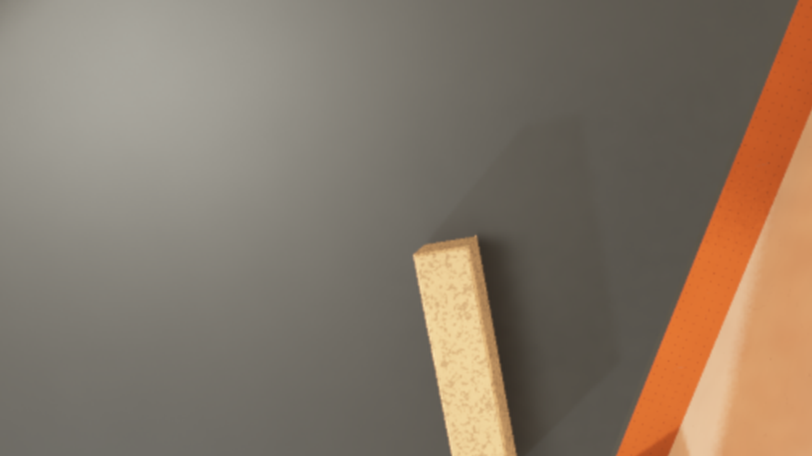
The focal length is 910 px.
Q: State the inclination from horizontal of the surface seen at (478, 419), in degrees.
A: ~0°
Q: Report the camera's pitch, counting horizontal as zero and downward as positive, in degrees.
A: ~76°
